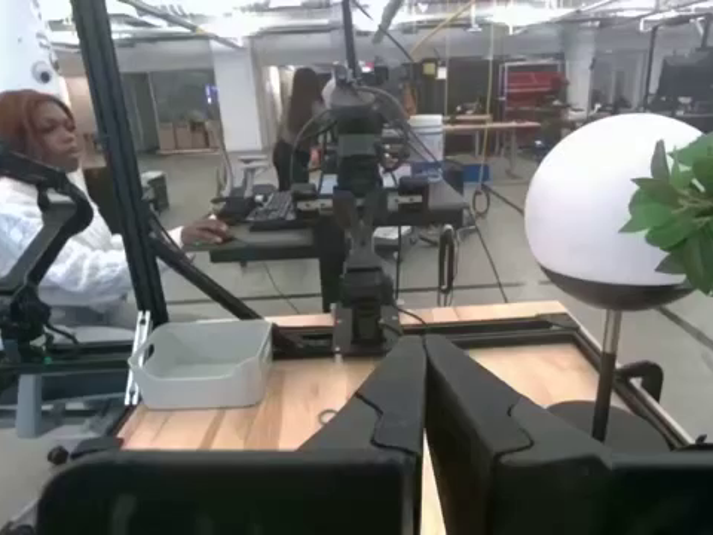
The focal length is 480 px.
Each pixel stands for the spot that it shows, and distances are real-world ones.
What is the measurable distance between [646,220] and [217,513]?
17.66 inches

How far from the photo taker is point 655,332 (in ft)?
8.486

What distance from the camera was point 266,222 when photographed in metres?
1.388

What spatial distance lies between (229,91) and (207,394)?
13.169ft

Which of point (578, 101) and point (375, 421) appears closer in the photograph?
point (375, 421)

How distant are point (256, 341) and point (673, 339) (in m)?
2.543

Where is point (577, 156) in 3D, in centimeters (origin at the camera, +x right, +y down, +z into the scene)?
(21.6, -10.8, 46.2)

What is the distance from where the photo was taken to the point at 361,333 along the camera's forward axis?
835 mm

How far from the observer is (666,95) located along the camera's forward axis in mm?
3530

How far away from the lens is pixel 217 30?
420.9 centimetres

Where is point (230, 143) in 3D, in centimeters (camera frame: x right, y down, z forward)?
(-110.7, -109.8, 431.6)

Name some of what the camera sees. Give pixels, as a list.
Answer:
- person [104, 265]

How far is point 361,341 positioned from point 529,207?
425mm

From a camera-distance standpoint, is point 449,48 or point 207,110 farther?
point 207,110

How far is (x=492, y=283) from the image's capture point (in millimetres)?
2977

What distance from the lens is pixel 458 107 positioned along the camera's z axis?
390.9 cm

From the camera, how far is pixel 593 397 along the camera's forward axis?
688 millimetres

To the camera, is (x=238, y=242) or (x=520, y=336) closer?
(x=520, y=336)
